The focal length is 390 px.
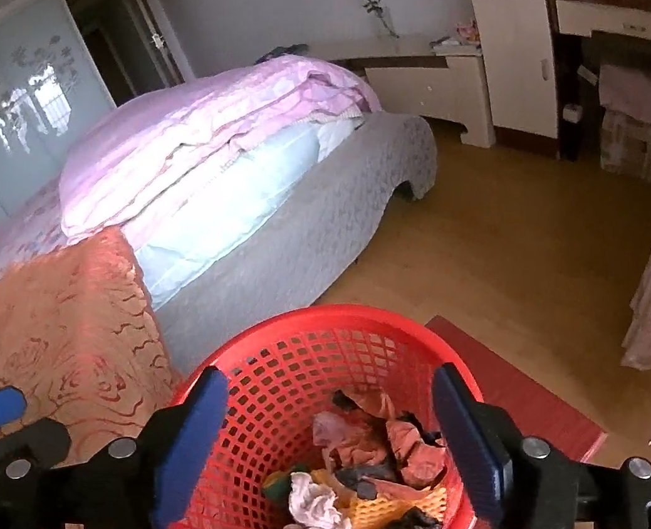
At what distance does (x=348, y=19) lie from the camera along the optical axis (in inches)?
74.62

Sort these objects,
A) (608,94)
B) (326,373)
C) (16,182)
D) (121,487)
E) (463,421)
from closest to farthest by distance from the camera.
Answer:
1. (121,487)
2. (463,421)
3. (326,373)
4. (608,94)
5. (16,182)

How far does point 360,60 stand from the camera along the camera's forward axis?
62.97 inches

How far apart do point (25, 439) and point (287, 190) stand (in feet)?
2.981

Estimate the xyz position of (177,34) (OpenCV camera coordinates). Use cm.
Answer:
(-159.5, -249.8, 341.3)

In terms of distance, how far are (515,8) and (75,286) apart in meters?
1.318

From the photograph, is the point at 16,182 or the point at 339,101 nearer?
the point at 339,101

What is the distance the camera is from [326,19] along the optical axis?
2014mm

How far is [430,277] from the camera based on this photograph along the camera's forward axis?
3.244 ft

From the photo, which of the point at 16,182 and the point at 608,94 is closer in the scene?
the point at 608,94

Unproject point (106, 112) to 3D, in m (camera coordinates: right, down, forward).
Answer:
(-2.059, -1.449, 3.019)

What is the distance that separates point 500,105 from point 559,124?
9.07 inches

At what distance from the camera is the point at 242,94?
876 mm

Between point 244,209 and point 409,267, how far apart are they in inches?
18.24

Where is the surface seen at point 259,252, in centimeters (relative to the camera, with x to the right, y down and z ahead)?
(-15.4, -2.9, 88.8)

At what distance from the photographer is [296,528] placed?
24.2cm

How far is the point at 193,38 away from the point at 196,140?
335.2cm

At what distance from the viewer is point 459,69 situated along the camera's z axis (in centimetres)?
123.5

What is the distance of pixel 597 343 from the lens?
67.2 cm

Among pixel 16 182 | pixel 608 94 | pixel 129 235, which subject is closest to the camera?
pixel 129 235

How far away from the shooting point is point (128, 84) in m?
3.284

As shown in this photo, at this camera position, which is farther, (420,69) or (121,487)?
(420,69)

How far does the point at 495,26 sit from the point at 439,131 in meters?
0.623
